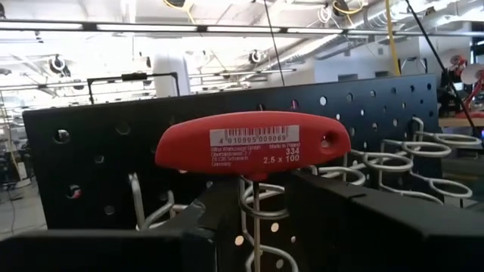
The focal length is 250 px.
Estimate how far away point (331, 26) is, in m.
4.639
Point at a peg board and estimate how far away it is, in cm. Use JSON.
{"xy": [103, 147], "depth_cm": 11.5}
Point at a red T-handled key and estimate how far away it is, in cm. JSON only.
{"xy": [251, 143], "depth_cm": 9.1}
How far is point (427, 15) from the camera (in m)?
4.530
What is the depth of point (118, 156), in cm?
11.8
